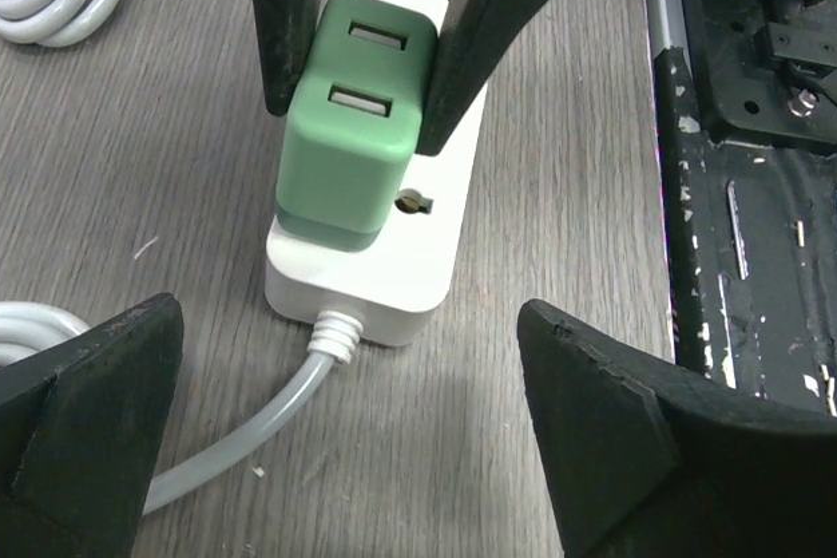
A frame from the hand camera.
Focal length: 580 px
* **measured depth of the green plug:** 11 centimeters
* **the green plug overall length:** 6 centimeters
